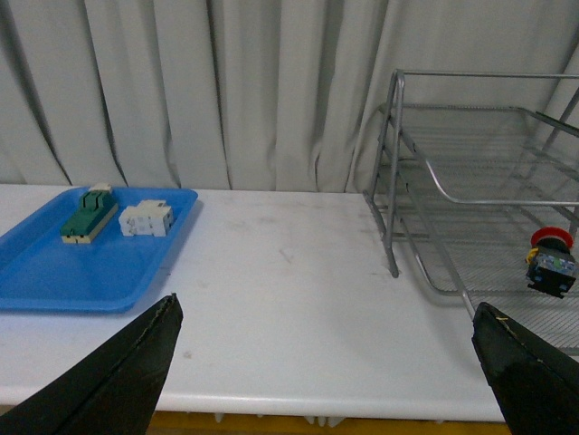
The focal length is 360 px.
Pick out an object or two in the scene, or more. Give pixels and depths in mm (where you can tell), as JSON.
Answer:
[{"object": "green-and-cream block", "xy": [89, 215], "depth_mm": 605}, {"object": "rack", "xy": [391, 173]}, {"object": "flat blue tray", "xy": [54, 273]}, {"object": "white block", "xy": [147, 218], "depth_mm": 593}]

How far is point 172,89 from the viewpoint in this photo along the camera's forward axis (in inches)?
24.71

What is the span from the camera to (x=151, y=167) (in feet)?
2.41

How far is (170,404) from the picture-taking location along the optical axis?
351 millimetres

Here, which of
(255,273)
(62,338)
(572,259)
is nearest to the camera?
(572,259)

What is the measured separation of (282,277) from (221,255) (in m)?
0.11

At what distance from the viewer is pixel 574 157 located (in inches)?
23.37

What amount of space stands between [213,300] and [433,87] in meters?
0.50

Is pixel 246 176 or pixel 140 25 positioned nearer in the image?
pixel 140 25

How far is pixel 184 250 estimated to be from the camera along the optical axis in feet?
1.89

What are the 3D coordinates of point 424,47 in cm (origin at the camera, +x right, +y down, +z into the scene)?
(22.4, -28.9, 59.1)

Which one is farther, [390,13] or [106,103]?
[106,103]

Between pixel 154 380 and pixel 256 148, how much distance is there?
64.9 cm

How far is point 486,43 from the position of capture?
590mm

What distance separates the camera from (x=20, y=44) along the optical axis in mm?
603

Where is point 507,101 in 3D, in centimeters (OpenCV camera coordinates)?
(38.1, -21.3, 62.5)

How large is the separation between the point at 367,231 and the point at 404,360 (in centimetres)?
27.3

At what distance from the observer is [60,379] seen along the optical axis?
6.7cm
